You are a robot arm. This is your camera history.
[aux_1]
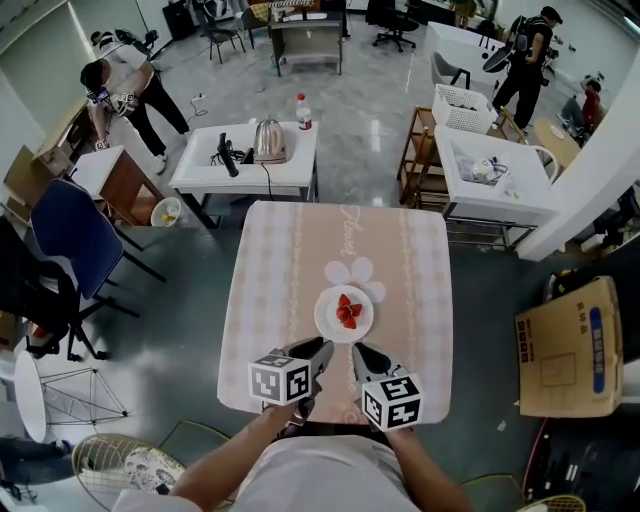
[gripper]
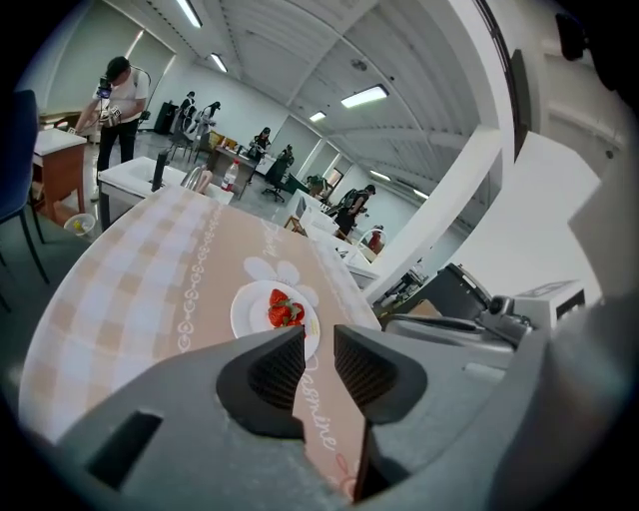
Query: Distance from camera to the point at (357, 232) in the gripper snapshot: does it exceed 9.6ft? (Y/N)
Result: Y
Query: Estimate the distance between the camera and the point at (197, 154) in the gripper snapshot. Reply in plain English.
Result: Its depth is about 7.9ft.
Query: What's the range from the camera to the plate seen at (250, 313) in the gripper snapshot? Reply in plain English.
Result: 0.7ft.
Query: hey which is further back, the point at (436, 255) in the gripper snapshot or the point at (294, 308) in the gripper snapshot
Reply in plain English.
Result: The point at (436, 255) in the gripper snapshot, I'd say.
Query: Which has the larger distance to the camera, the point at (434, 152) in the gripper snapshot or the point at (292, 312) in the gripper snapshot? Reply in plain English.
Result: The point at (434, 152) in the gripper snapshot is deeper.
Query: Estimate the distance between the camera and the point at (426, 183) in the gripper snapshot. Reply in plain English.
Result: I'd estimate 10.9ft.
